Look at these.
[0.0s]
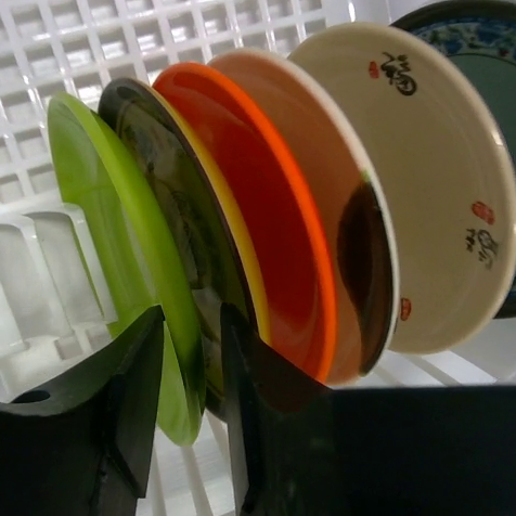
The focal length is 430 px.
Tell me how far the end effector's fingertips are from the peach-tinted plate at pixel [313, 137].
7.1 cm.
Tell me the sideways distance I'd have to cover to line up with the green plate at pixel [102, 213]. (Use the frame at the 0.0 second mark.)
4.3 cm left.
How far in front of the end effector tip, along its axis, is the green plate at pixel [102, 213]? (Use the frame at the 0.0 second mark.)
6.3 cm.
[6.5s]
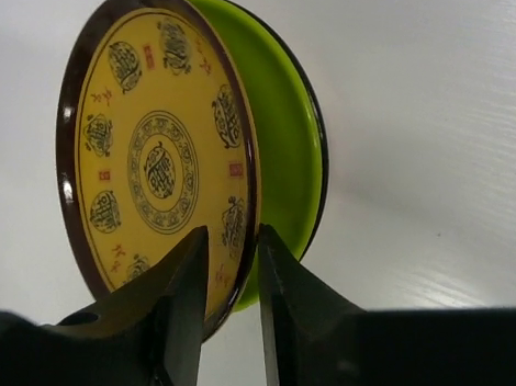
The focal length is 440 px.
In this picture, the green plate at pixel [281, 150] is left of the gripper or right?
Right.
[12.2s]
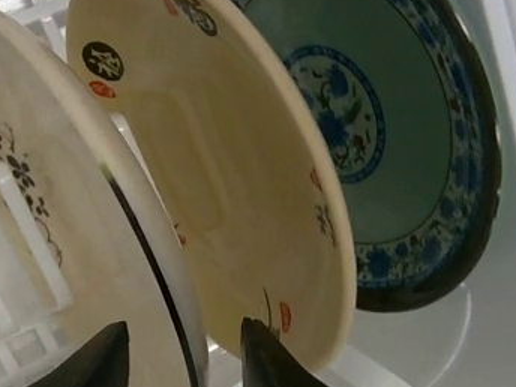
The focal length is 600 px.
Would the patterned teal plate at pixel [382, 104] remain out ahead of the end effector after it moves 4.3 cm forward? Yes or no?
Yes.
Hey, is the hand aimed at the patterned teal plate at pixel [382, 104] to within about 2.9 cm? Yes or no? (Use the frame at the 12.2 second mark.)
No.
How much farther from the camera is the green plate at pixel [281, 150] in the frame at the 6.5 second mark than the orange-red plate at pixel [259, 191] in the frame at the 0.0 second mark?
4.2 cm.
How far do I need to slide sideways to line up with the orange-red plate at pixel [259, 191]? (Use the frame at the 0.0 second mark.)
2.2 cm right.
